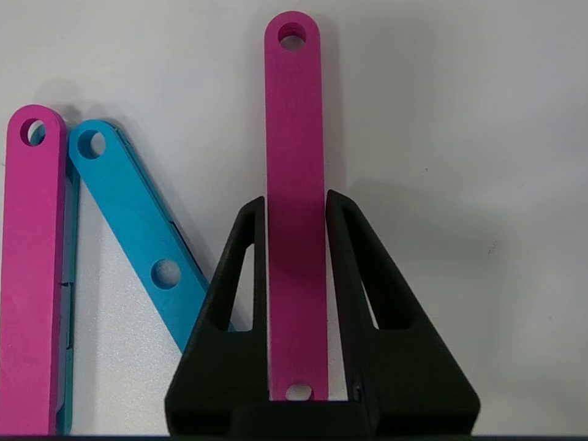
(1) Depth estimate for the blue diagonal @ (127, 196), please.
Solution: 13.0 cm or so.
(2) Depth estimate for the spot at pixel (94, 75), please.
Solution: 13.9 cm or so.
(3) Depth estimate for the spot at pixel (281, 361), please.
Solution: 12.2 cm or so.
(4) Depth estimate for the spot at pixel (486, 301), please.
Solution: 13.1 cm or so.
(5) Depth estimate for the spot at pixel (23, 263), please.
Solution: 12.8 cm or so.
